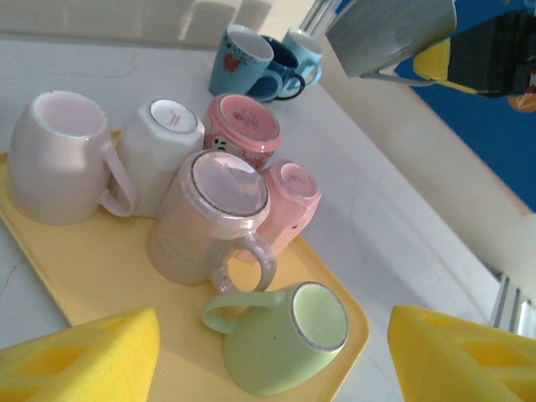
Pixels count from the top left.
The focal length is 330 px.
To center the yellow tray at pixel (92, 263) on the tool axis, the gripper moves 6.4 inches left and 4.3 inches down.
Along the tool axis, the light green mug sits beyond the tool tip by 4.6 inches.
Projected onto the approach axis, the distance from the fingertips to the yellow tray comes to 6.8 inches.
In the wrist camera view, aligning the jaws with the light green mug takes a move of 0.6 inches right and 5.1 inches down.
